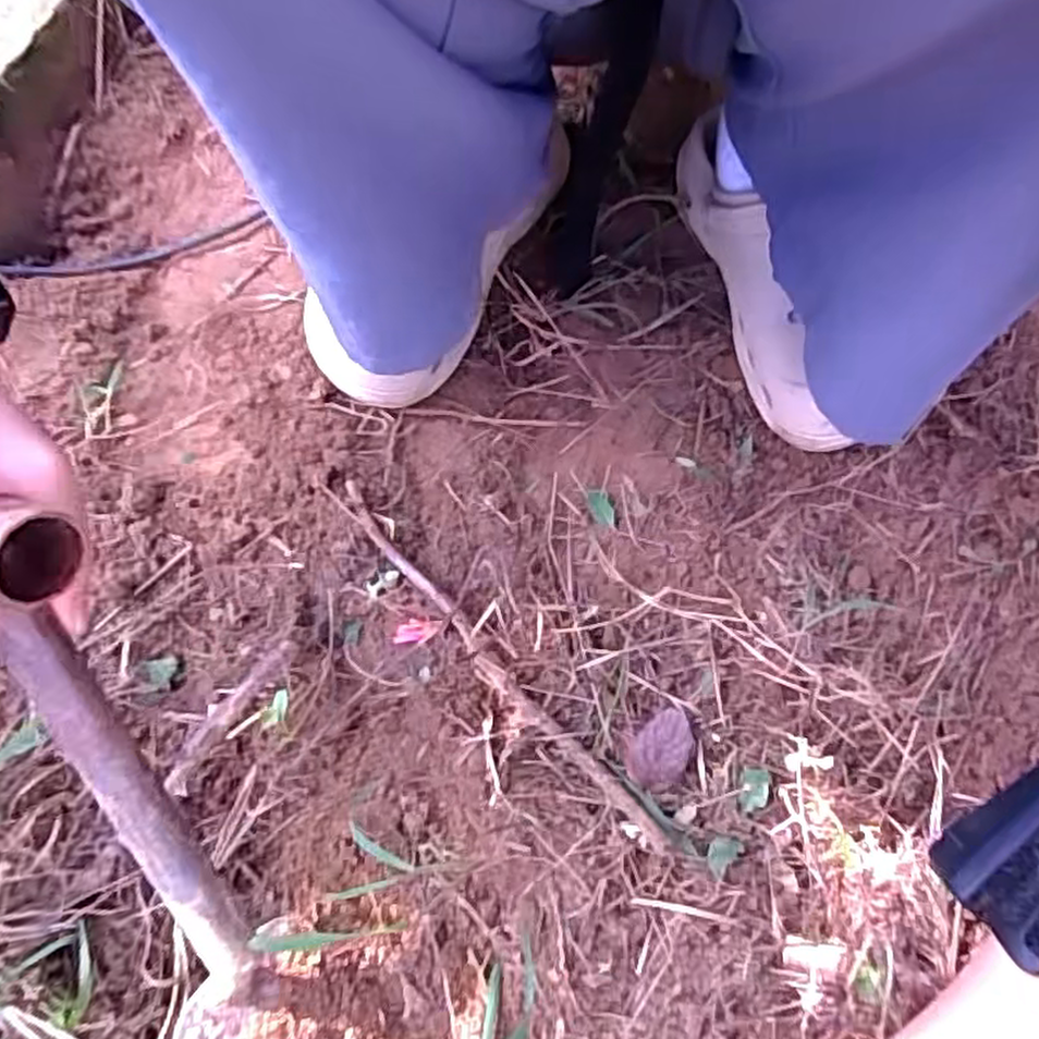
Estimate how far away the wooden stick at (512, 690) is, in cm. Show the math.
Edge pixels: (323, 487), (676, 851)
True size: about 26.5 cm
Size in the image = sqrt((676 - 323)^2 + (851 - 487)^2) = 507 px
Focal length: about 800 px
Distance from the camera = focal length * true size / size in the image = 800 * 26.5 / 507 = 41.8 cm
